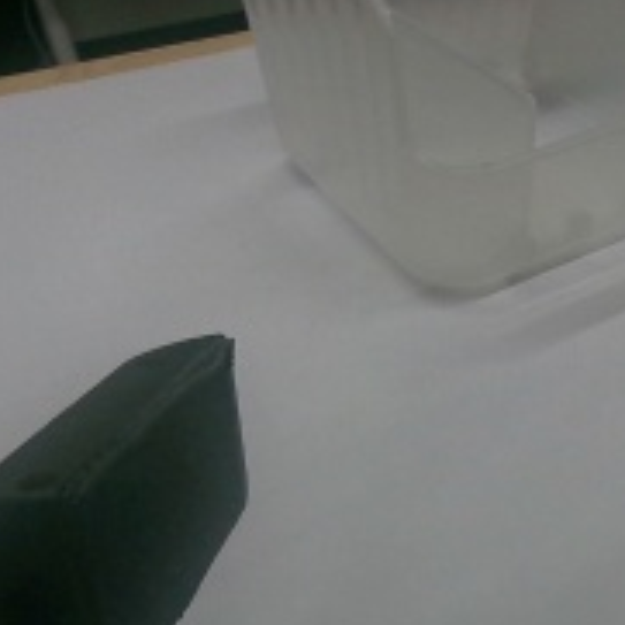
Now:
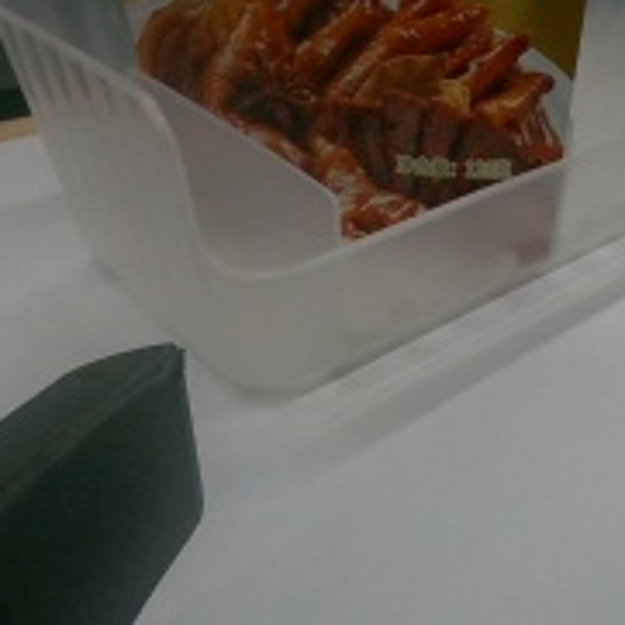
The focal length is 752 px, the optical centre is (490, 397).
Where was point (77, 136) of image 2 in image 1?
[291, 38]
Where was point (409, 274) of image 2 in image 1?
[591, 185]
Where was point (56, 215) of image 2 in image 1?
[252, 123]
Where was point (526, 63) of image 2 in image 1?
out of view
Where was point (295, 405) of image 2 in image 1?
[472, 307]
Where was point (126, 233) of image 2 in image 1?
[327, 134]
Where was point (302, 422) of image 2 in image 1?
[478, 323]
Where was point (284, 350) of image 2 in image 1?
[470, 251]
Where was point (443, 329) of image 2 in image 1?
[614, 247]
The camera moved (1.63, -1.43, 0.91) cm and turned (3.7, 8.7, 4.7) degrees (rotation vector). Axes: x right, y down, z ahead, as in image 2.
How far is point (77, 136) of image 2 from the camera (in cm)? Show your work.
Match in image 1: (291, 38)
Lens distortion: small
Without the rotation = (291, 38) rotated by (-3.7, -8.7, -4.7) degrees = (142, 100)
Shift in x = 142 - 77 = 65 px
Pixels from centre = 142 - 490 = -348 px
Depth = (focal length × move right - pixels from centre × move ahead) / shift = (752 × 1.63 - (-348) × 0.91) / 65 = (1225.76 - (-316.68)) / 65 = 1542.44 / 65 = 23.7 cm
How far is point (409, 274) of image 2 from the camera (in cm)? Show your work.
Match in image 1: (591, 185)
Lens distortion: small
Without the rotation = (591, 185) rotated by (-3.7, -8.7, -4.7) degrees = (460, 235)
Shift in x = 460 - 409 = 51 px
Pixels from centre = 460 - 490 = -30 px
Depth = (focal length × move right - pixels from centre × move ahead) / shift = (752 × 1.63 - (-30) × 0.91) / 51 = (1225.76 - (-27.3)) / 51 = 1253.06 / 51 = 24.6 cm
